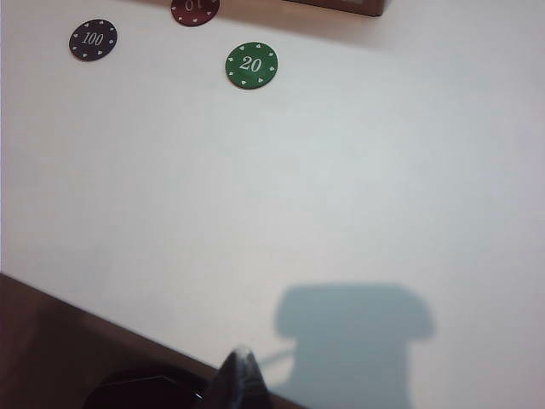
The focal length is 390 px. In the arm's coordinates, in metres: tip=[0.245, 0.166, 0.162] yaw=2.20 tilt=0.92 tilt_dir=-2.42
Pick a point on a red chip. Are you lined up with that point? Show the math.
Red chip: at (192, 13)
Going straight down, the gripper lands at: (288, 352)
Offset right in the picture ~ -0.079 m
Offset up in the picture ~ 0.247 m
Picture right, in the arm's axes = (cos(yaw), sin(yaw)) = (cos(2.20), sin(2.20)) = (-0.589, 0.808)
Picture up, in the arm's axes = (-sin(yaw), cos(yaw)) = (-0.808, -0.589)
Move = offset right * picture right + offset up * picture up = -0.079 * (-0.589, 0.808) + 0.247 * (-0.808, -0.589) = (-0.153, -0.209) m
New position = tip + move = (0.245, 0.166) + (-0.153, -0.209) = (0.092, -0.043) m
Length of the move = sqrt((-0.153)**2 + (-0.209)**2) = 0.259 m
Lined up (within 0.02 m)? 0.259 >= 0.02, so no
